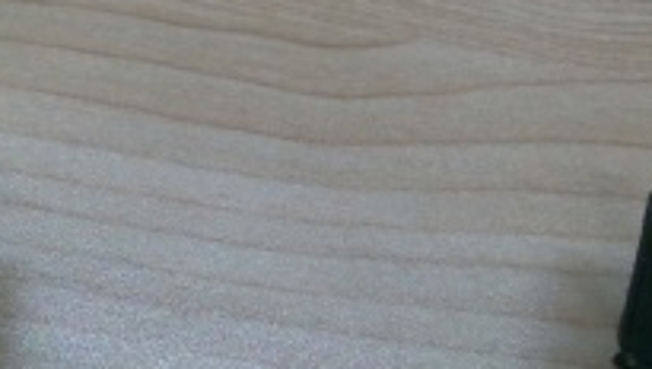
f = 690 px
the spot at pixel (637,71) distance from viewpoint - 4.8 in.
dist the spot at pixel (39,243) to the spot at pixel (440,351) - 2.3 in.
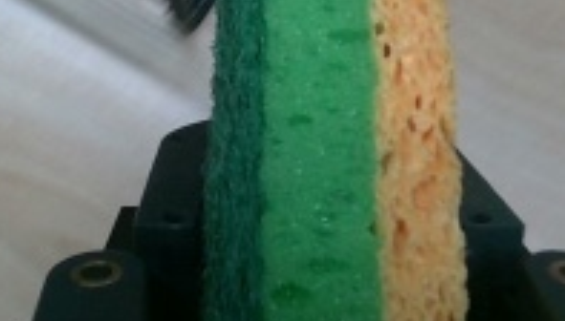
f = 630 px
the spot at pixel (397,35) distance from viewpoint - 2.6 in.
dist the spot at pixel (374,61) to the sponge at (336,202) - 0.6 in.
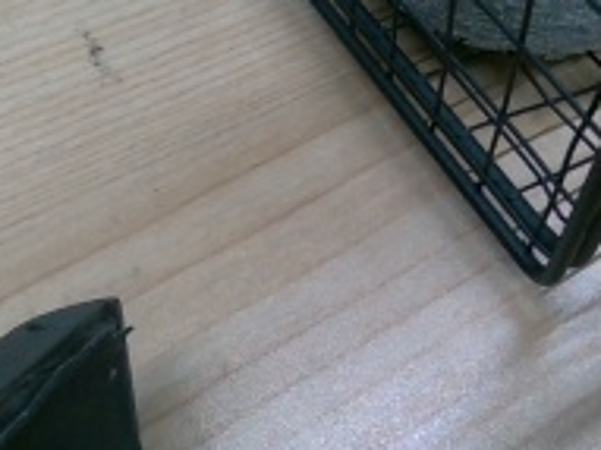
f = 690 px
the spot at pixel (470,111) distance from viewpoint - 4.9 in.
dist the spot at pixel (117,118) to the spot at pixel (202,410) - 2.4 in.
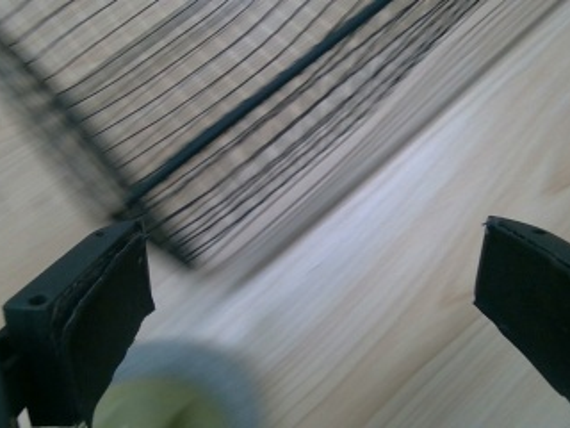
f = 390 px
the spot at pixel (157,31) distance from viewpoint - 9.2 in.
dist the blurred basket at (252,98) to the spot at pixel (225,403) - 6.0 in.
